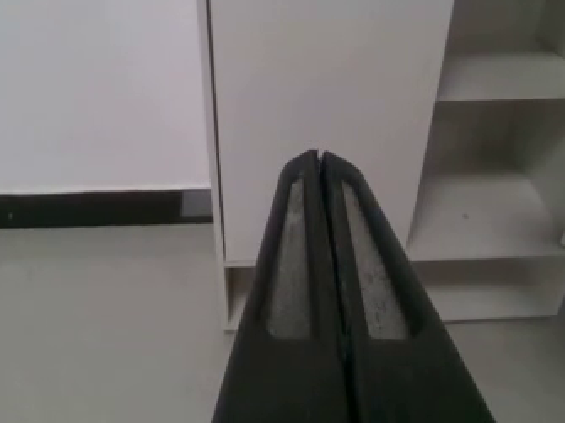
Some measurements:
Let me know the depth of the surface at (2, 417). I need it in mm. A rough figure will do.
Roughly 648 mm.

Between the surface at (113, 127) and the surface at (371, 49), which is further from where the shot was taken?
The surface at (113, 127).

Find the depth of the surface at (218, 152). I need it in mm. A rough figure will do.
Roughly 574 mm.

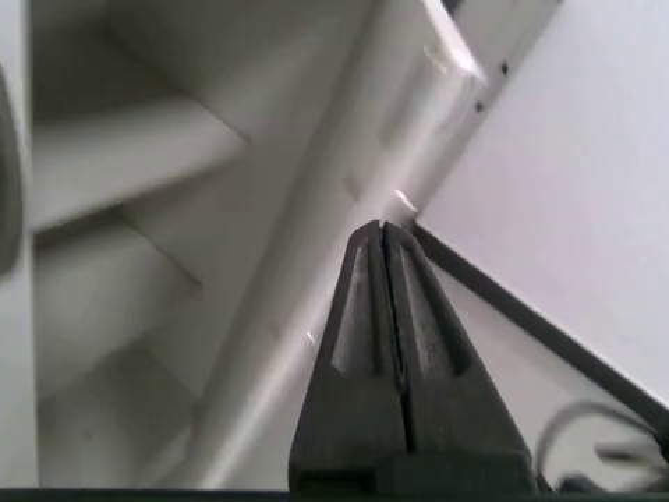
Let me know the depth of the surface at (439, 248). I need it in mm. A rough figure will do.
Roughly 1088 mm.

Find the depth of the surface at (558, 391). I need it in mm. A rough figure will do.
Roughly 1037 mm.

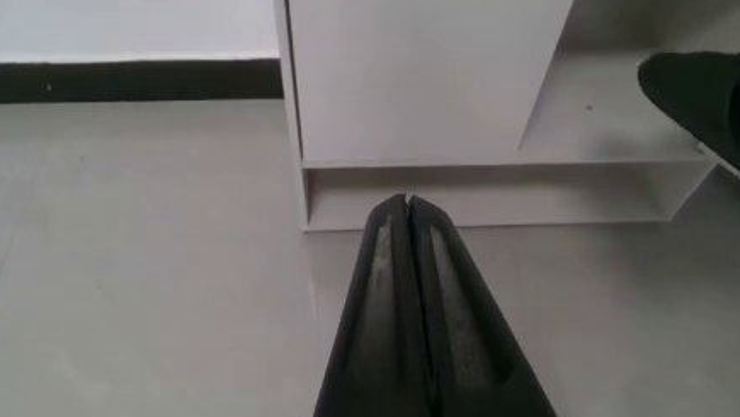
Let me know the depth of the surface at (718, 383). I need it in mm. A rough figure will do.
Roughly 603 mm.

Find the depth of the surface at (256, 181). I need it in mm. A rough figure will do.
Roughly 733 mm.

